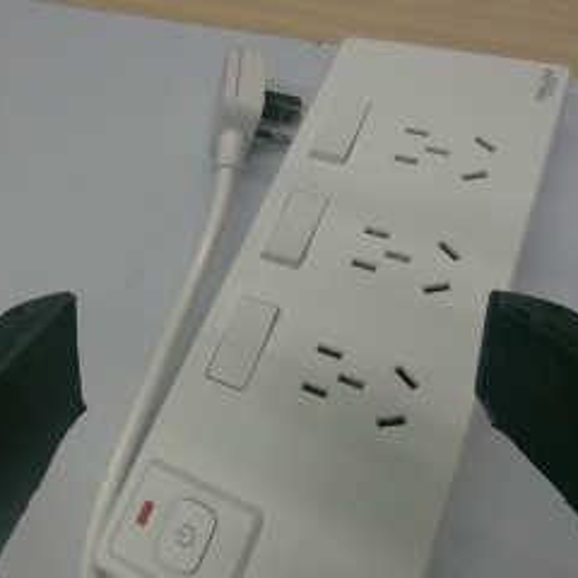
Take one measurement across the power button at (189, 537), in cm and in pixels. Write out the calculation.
Real span: about 1.4 cm
Opposite edges: (163, 527), (208, 545)
Span in the image = sqrt((208 - 163)^2 + (545 - 527)^2) = 48 px
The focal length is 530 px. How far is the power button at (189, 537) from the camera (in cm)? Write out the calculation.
Depth = focal length * real span / span in the image = 530 * 1.4 / 48 = 15.5 cm
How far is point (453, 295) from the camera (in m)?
0.160
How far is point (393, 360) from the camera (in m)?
0.155
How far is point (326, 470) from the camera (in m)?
0.146
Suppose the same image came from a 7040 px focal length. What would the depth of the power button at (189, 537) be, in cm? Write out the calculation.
Depth = focal length * real span / span in the image = 7040 * 1.4 / 48 = 205.3 cm
